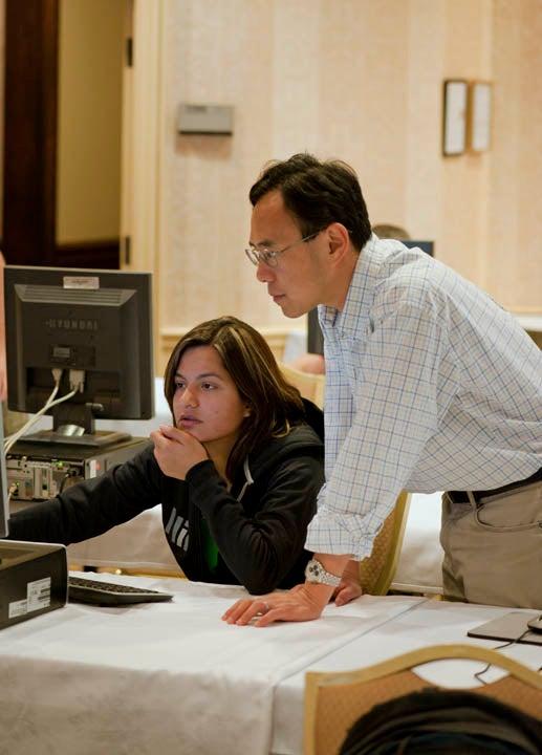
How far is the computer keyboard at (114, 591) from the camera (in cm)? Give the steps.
Opposite edges: (68, 585), (172, 599)
Real size ~ 20.1 cm
Size in pixels = sqrt((172 - 68)**2 + (599 - 585)**2) = 105 px
Focal length ~ 2120 px
Distance from the camera = focal length * real size / size in pixels = 2120 * 20.1 / 105 = 405.8 cm
